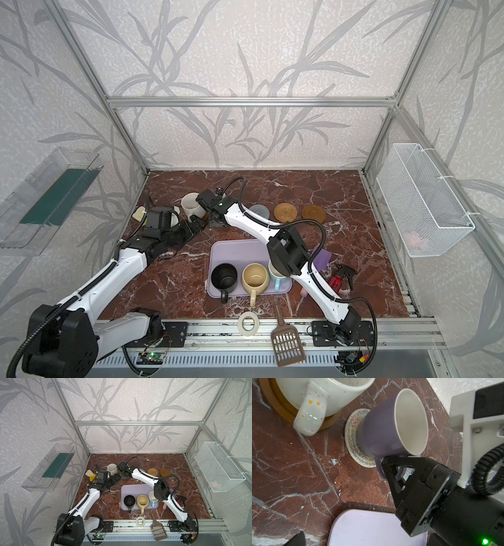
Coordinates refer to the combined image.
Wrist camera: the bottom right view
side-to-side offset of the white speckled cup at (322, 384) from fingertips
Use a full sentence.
The left/right displacement of the white speckled cup at (322, 384) relative to the tool tip is 3.5 cm left.
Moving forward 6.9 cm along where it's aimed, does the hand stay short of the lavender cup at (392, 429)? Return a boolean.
True
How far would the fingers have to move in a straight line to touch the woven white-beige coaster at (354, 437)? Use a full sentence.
Measured at the fingertips, my distance to the woven white-beige coaster at (354, 437) is 17.1 cm.
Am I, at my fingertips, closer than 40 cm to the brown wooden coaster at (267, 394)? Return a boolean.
True
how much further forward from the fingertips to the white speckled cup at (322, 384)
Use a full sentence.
The white speckled cup at (322, 384) lies ahead of the gripper tips, along the gripper axis, by 6.2 cm.
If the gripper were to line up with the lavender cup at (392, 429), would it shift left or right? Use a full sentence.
The lateral correction needed for the lavender cup at (392, 429) is to the right.
